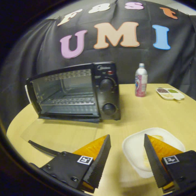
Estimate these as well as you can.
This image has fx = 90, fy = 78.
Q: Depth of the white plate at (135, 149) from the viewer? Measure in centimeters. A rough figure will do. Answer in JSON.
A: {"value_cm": 16}
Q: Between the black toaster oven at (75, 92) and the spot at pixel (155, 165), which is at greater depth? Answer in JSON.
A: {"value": "black toaster oven at (75, 92)"}
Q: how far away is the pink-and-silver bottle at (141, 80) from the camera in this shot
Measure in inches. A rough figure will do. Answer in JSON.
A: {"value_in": 16}
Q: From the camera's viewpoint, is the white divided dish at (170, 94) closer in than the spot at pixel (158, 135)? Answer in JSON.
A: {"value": false}
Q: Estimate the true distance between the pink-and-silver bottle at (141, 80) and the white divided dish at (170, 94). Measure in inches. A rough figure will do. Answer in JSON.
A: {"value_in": 8}
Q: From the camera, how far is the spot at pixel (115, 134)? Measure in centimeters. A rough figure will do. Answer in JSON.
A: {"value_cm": 24}
